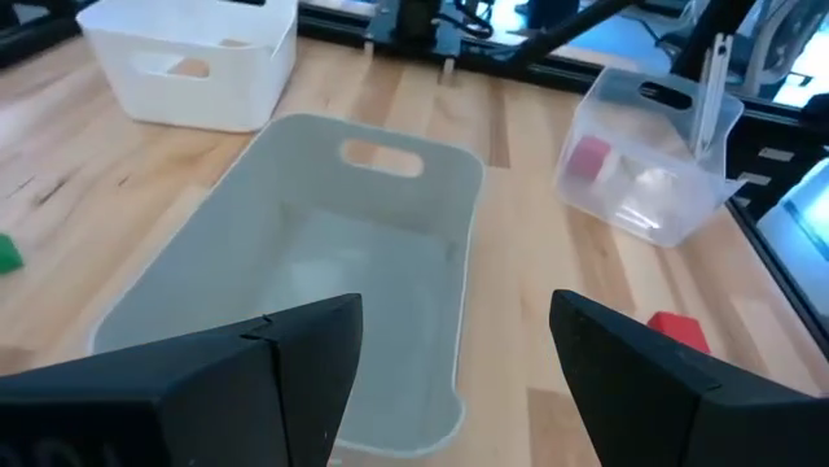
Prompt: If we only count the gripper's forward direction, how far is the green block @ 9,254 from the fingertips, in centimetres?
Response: 13.3 cm.

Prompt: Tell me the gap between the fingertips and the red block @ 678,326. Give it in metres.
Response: 0.249 m.

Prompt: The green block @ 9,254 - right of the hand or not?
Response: No.

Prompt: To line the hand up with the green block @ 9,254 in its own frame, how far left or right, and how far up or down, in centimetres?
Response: 25.6 cm left and 3.9 cm down.

